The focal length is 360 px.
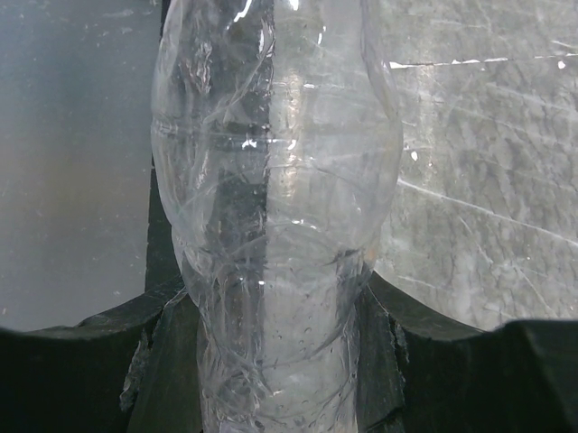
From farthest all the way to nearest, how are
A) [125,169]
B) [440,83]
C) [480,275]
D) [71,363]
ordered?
[125,169]
[440,83]
[480,275]
[71,363]

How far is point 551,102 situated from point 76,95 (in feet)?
1.520

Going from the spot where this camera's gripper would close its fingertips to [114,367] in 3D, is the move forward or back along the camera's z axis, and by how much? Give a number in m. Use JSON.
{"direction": "back", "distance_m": 0.086}

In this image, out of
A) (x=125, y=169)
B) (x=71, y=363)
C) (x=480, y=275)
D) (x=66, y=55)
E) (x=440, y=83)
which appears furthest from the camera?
(x=66, y=55)

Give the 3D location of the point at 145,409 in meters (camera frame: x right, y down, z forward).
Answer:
(-0.033, 0.042, 0.076)

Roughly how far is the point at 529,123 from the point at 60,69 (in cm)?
47.5

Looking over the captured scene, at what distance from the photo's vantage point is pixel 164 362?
8.5 centimetres

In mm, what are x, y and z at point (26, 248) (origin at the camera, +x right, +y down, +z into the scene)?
(-284, 36, 371)

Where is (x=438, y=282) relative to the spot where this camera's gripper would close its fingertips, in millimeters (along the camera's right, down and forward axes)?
(125, 38, 146)

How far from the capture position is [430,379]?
5.5 centimetres

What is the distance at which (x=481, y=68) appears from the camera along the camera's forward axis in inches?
12.16

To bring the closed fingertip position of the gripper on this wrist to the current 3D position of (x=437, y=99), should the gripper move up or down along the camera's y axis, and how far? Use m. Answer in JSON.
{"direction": "up", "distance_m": 0.121}

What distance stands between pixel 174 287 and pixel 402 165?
0.837ft

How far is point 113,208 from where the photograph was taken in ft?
1.171

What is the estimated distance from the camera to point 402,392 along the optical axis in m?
0.068

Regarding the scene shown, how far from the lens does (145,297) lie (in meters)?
0.096

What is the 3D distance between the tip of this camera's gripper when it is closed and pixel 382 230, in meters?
0.179

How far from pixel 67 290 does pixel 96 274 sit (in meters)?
0.036

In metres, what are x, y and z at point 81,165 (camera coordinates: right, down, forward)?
(-0.225, -0.052, 0.370)

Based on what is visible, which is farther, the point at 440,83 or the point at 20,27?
the point at 20,27

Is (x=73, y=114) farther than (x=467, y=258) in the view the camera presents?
Yes

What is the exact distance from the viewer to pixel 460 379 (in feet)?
0.161

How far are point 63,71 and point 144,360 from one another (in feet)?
1.413

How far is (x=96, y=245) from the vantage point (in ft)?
1.167

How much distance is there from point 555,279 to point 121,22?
48.5 centimetres

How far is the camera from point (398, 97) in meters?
0.318

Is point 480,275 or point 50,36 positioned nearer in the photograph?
point 480,275
